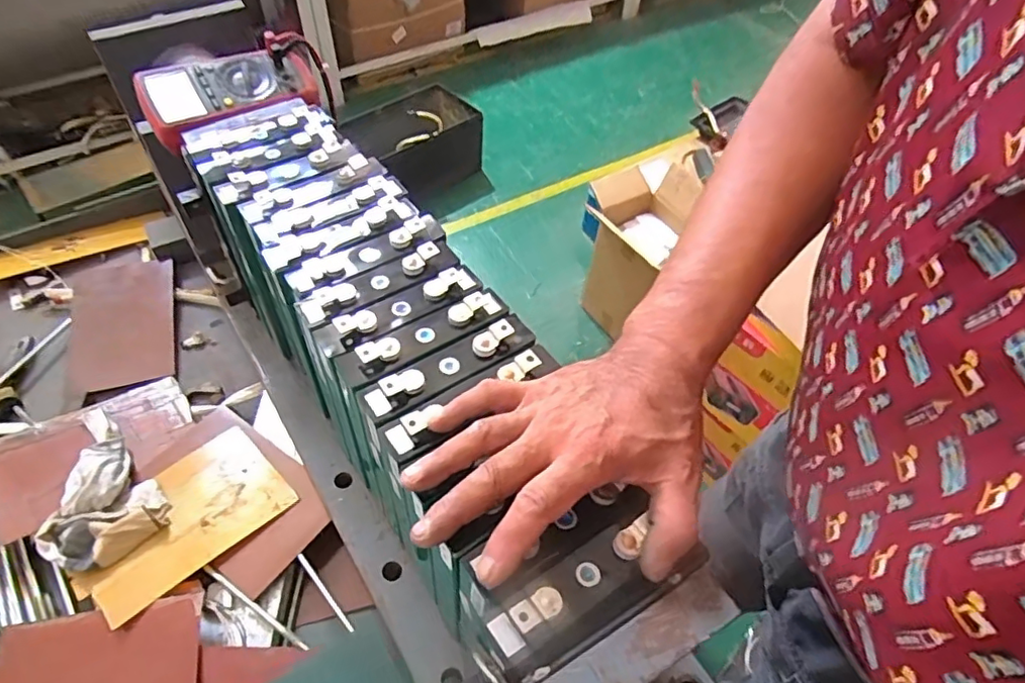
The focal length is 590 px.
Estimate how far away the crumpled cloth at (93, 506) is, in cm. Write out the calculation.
Opposite edges: (48, 561), (153, 480)
Physical size ~ 13.5 cm
Size in the image = sqrt((153 - 48)**2 + (561 - 480)**2) = 133 px
Distance = focal length * physical size / size in the image = 590 * 13.5 / 133 = 59.9 cm
